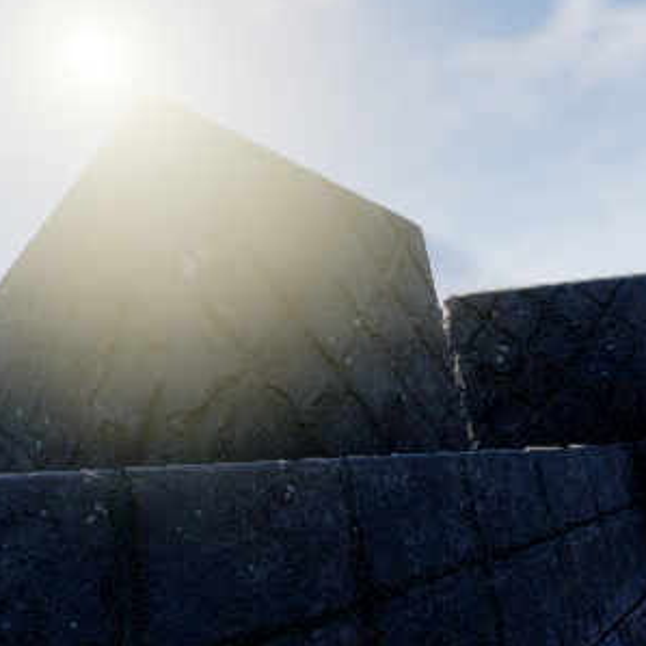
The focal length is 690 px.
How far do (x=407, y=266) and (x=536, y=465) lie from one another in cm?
84

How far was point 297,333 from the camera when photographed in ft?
6.17

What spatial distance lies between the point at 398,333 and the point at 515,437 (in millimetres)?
1559

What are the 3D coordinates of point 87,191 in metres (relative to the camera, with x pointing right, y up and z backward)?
(-0.59, 0.34, -1.81)

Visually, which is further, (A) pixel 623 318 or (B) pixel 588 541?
(A) pixel 623 318

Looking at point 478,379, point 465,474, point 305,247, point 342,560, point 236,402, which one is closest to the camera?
point 342,560

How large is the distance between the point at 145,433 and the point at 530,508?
1177 millimetres

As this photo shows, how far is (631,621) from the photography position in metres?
2.51

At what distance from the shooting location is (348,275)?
2.19m

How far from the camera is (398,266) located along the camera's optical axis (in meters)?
2.48

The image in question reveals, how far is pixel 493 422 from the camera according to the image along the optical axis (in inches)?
141

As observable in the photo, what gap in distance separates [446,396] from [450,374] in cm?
11

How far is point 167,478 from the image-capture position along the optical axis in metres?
1.05

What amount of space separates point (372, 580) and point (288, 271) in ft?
2.91

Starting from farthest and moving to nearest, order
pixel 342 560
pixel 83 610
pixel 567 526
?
pixel 567 526
pixel 342 560
pixel 83 610

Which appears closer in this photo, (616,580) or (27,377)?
(27,377)

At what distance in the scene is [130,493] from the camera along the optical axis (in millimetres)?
997

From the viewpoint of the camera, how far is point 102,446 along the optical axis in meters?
1.63

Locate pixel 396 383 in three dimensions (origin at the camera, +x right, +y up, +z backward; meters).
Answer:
(0.24, -0.19, -2.21)

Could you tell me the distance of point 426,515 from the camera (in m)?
1.58

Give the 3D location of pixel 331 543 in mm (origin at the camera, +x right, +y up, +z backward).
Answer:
(22, -407, -1295)

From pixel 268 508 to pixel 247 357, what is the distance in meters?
0.56

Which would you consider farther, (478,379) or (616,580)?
(478,379)
